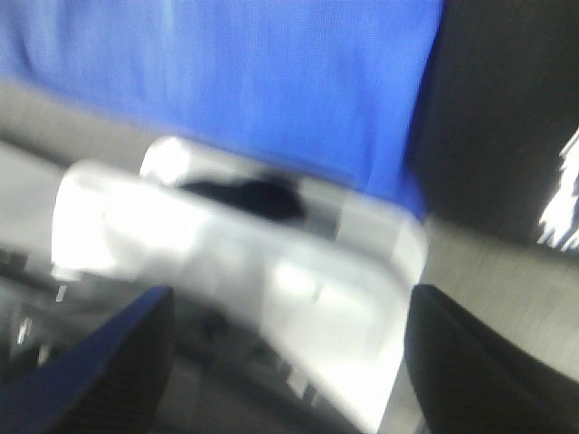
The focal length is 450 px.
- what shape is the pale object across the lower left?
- Long, with rounded corners
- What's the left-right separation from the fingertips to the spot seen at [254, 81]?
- Left by 0.017 m
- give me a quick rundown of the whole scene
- Everything is heavily blurred, so fine detail is lost. A bright blue area fills the top middle, with a pale, rounded object running diagonally below it. Dark shapes sit at the lower left, bottom right and upper right, over a greyish surface.
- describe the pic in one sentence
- A very blurry close view of a long white or grey object with a dark opening, lying next to a bright blue area, with dark shapes around the edges.
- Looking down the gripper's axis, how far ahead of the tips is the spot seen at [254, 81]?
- 0.170 m
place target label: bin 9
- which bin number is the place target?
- Bin 9
